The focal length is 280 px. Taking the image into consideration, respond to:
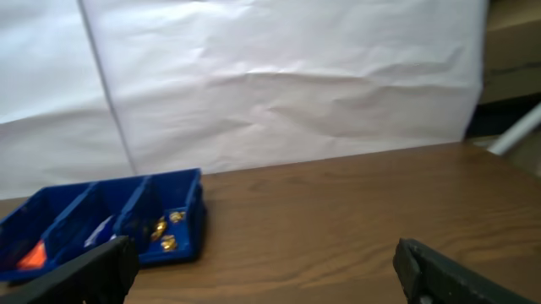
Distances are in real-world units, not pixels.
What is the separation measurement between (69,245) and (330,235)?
39.2 centimetres

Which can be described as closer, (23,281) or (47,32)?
(23,281)

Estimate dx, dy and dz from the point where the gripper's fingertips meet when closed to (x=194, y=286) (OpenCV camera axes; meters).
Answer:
(-0.102, 0.147, 0.269)

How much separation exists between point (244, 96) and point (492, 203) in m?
0.489

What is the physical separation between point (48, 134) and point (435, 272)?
754mm

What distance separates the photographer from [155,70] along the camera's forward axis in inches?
21.91

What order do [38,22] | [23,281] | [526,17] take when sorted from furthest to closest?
[526,17]
[38,22]
[23,281]

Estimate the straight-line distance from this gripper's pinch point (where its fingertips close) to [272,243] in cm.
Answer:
34.3

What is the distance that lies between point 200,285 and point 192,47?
1.409ft

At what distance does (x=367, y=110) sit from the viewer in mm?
612

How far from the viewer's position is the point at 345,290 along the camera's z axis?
13.45 inches

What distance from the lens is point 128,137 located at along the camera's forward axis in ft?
1.997

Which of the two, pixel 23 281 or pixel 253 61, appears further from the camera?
pixel 253 61

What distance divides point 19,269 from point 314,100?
1.909 ft

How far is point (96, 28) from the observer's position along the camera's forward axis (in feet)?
1.720

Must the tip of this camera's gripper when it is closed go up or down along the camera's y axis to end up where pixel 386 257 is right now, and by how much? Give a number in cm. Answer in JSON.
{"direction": "down", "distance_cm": 11.3}

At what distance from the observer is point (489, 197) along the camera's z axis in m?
0.472

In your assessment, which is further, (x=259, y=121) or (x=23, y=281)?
(x=259, y=121)

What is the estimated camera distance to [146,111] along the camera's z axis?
587 millimetres

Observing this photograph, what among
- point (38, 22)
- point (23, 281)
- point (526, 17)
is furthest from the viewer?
point (526, 17)

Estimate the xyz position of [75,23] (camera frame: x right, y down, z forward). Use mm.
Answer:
(-371, -251, 519)

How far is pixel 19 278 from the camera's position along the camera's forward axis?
38.8cm

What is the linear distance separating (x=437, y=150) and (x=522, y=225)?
0.826 ft

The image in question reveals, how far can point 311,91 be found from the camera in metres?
0.588

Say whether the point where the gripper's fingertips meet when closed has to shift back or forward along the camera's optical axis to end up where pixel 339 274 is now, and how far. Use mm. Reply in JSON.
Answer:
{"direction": "forward", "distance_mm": 265}

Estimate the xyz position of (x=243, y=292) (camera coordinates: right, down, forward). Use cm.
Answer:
(-3.5, 17.6, 35.2)

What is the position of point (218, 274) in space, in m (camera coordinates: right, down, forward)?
(-0.072, 0.166, 0.381)
